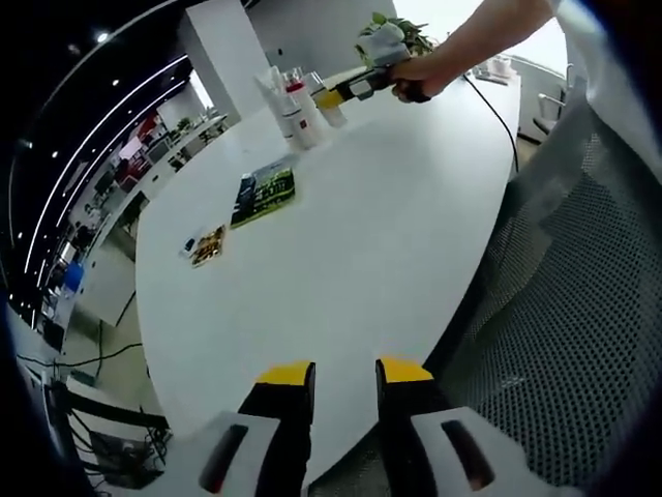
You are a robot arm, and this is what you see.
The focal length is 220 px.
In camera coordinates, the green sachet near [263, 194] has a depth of 320 mm.
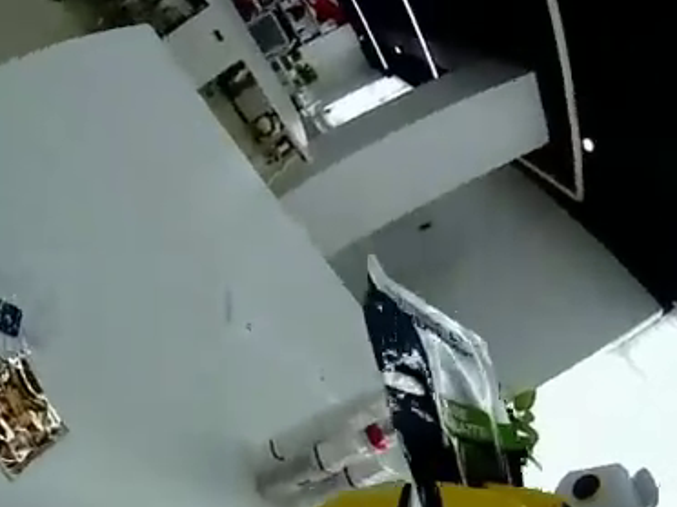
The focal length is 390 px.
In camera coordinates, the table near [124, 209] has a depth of 391 mm.
